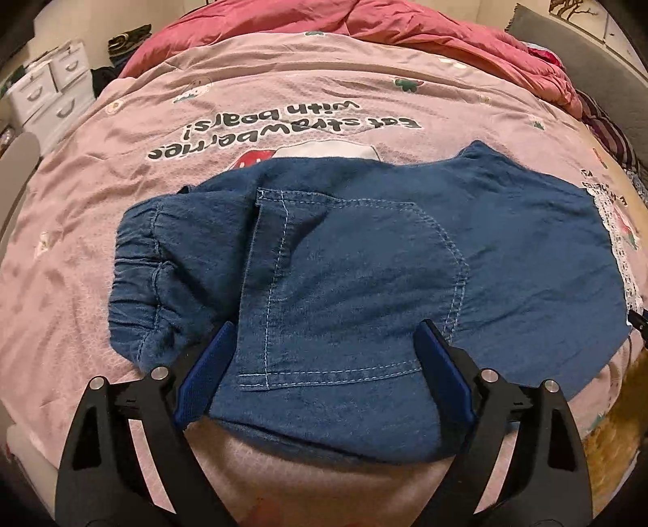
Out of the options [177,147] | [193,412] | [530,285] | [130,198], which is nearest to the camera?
[193,412]

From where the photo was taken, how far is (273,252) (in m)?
0.11

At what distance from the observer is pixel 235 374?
3.58 inches

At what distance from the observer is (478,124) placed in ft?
0.81

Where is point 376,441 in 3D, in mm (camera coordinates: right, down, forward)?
(21, 72, 78)

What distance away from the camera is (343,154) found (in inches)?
7.40

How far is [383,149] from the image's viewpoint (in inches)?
7.50

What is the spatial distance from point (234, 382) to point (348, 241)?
8.2 cm

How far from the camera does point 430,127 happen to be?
0.22m

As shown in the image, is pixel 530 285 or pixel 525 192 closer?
pixel 530 285

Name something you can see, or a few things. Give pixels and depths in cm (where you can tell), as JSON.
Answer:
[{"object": "back pocket", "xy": [348, 283], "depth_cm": 10.7}, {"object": "red quilt", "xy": [405, 28]}, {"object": "pink bedspread", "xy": [121, 170], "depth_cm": 17.4}]

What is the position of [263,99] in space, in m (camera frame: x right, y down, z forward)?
(-0.065, -0.173, 0.225)

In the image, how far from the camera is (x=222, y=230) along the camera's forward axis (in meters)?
0.10

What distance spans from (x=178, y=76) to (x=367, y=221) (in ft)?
1.31

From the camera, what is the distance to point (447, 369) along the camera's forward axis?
7.5 cm

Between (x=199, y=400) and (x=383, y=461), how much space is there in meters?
0.08

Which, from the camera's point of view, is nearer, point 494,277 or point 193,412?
point 193,412

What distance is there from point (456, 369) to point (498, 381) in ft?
0.06
